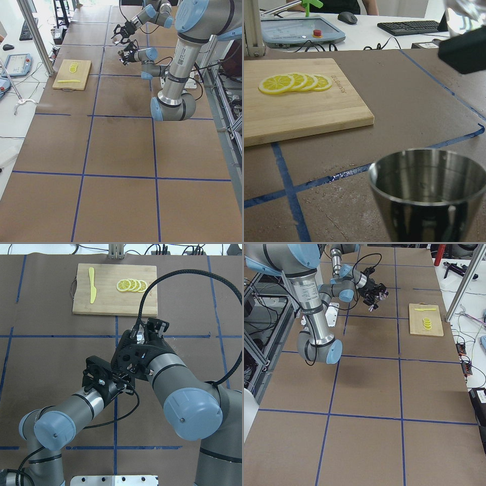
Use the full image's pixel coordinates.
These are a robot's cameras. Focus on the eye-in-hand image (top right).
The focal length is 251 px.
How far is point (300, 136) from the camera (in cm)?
37.8
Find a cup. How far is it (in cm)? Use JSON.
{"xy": [429, 191], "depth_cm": 13.6}
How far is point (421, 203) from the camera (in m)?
0.091
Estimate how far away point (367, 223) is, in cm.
29.0
